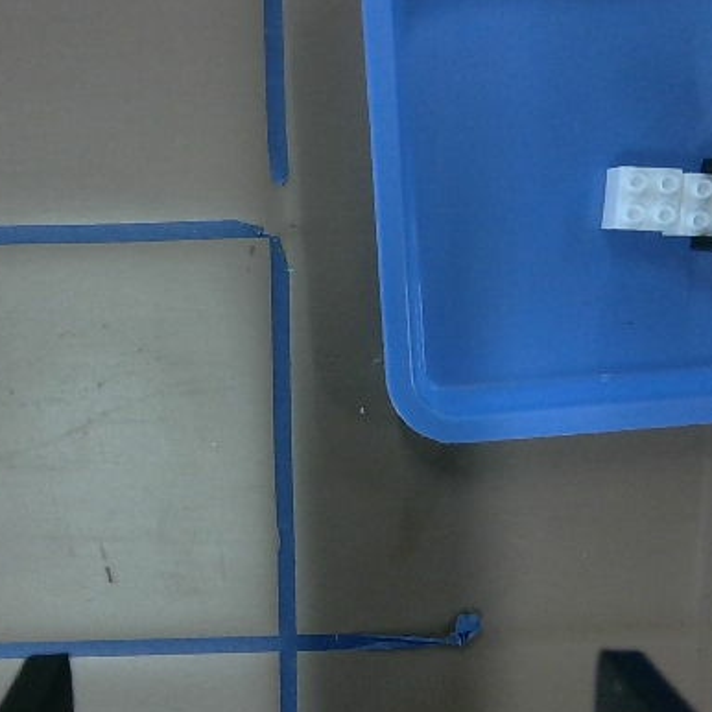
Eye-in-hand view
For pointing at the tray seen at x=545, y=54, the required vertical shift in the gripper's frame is up.
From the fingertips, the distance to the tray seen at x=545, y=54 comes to 38 centimeters.
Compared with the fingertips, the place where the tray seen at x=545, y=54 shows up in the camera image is higher.
